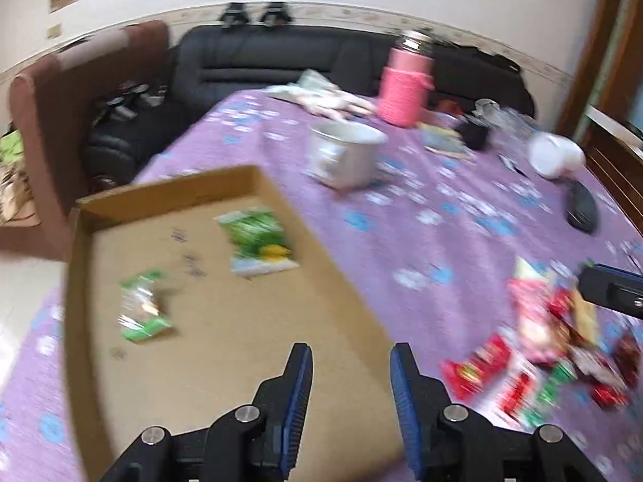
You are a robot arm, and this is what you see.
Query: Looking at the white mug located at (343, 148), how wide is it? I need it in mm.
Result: Roughly 76 millimetres.
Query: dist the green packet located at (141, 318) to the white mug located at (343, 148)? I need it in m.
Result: Roughly 0.253 metres.
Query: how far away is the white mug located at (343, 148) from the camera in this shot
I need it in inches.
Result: Roughly 12.7 inches.
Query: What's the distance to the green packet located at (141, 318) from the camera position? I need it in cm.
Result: Roughly 19.2 centimetres.
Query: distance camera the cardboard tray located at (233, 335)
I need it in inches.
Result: Roughly 8.5 inches.
